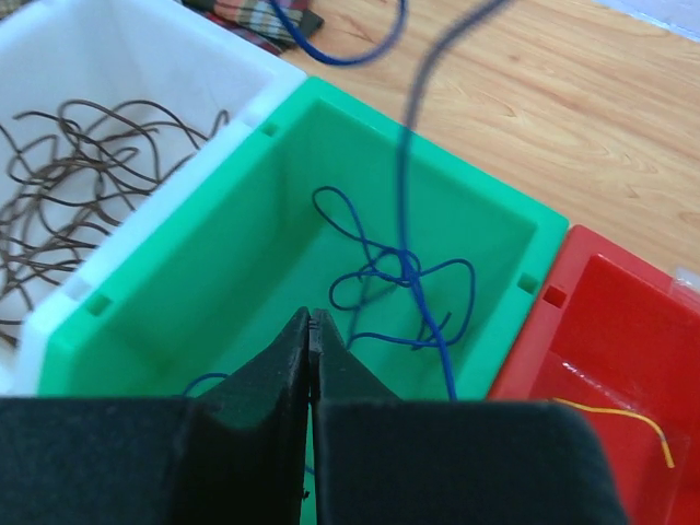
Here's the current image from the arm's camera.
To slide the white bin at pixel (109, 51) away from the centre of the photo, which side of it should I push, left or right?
Right.
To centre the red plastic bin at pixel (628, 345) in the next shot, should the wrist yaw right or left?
Right.
